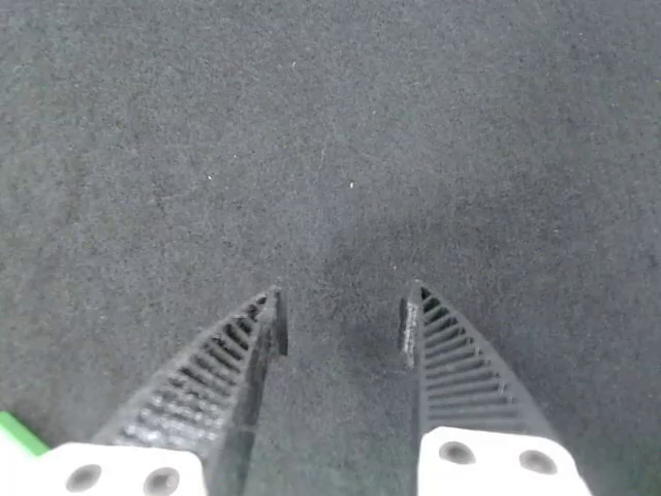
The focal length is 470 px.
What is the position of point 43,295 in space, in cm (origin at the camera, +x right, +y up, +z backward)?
(-9.4, -1.8, -15.8)

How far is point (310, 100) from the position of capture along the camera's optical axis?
16.6cm

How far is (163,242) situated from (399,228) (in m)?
0.08

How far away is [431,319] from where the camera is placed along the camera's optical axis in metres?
0.12

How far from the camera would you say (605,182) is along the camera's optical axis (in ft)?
0.53

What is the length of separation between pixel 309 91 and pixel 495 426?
124mm

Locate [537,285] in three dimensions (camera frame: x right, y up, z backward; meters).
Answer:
(0.071, -0.015, -0.157)

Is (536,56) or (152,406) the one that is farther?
(536,56)

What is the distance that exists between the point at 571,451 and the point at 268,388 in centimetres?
9.9

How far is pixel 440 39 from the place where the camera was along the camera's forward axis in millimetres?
169

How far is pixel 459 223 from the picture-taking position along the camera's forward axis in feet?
0.52

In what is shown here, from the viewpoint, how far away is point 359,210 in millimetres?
160

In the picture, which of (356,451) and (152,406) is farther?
(356,451)

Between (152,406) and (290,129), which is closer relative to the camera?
(152,406)

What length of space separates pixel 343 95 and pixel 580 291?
0.10m

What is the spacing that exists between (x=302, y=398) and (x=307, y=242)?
0.167ft

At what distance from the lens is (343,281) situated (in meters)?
0.16

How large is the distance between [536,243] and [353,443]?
0.09 meters

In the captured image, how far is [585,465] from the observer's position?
149 millimetres

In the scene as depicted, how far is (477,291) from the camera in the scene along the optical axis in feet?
0.51

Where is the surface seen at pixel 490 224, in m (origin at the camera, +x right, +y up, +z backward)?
(0.056, 0.006, -0.160)
